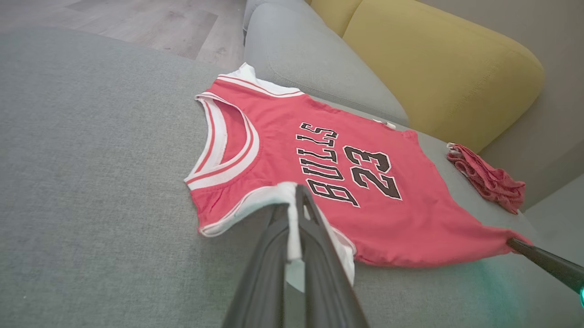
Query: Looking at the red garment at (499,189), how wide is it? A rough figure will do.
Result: approx. 5 cm
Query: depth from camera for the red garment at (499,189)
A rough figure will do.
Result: approx. 42 cm
